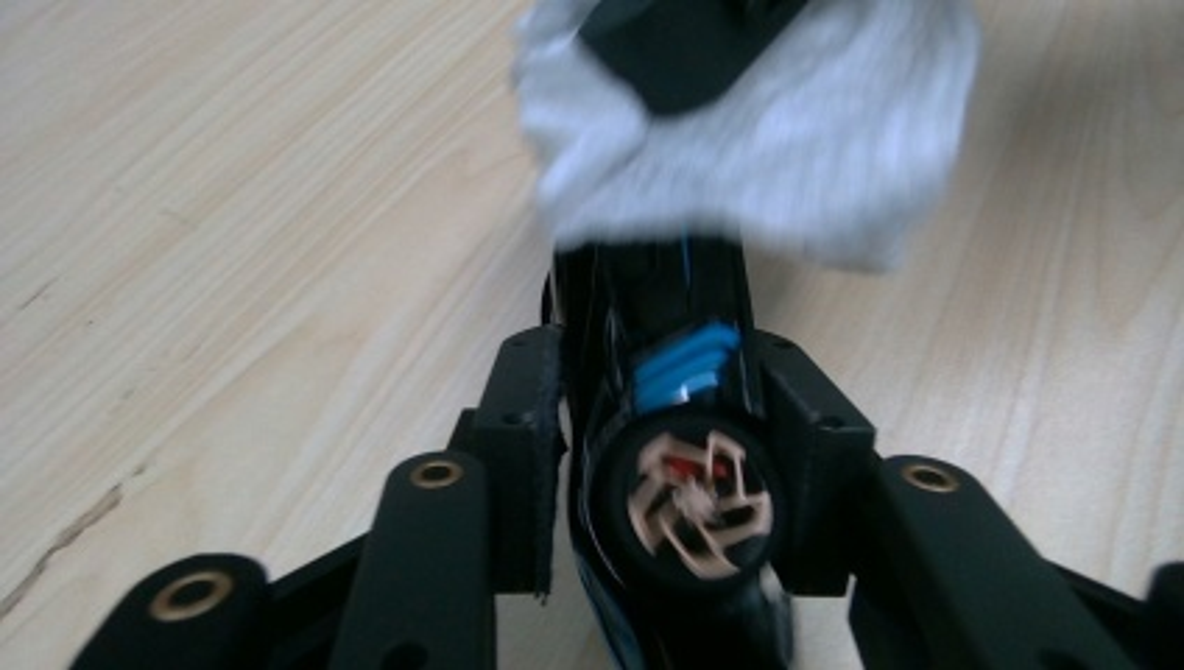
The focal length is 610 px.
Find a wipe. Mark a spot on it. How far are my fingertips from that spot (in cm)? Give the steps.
Where the fingertips would meet: pixel (643, 375), depth ≈ 11.4 cm
Wipe: pixel (802, 166), depth ≈ 8.8 cm
Forward = object depth − fingertip depth = 8.8 − 11.4 = -2.6 cm
Right of the fingertips ≈ 2.1 cm
Down from the fingertips ≈ -3.2 cm
Straight-line distance = √(forward² + right² + down²) = √((-2.6)² + 2.1² + (-3.2)²) = 4.6 cm
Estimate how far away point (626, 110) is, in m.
0.09
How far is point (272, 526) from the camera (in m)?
0.15
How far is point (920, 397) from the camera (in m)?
0.14
